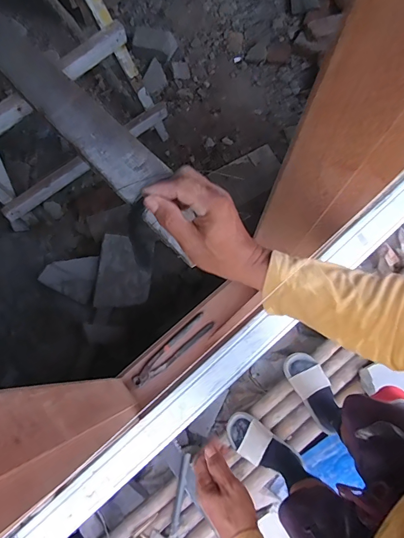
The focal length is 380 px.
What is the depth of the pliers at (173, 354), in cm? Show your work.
Edge pixels: (135, 386), (210, 321)
Physical size across the view ≈ 22.8 cm
Apparent size = √((210 − 135)² + (386 − 321)²) = 99 px
Distance from the camera = focal length × physical size / apparent size = 380 × 22.8 / 99 = 87.5 cm
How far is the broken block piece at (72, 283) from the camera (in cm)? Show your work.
Edge pixels: (37, 278), (96, 278)
Physical size across the view ≈ 22.3 cm
Apparent size = 96 − 37 = 59 px
Distance from the camera = focal length × physical size / apparent size = 380 × 22.3 / 59 = 143.6 cm
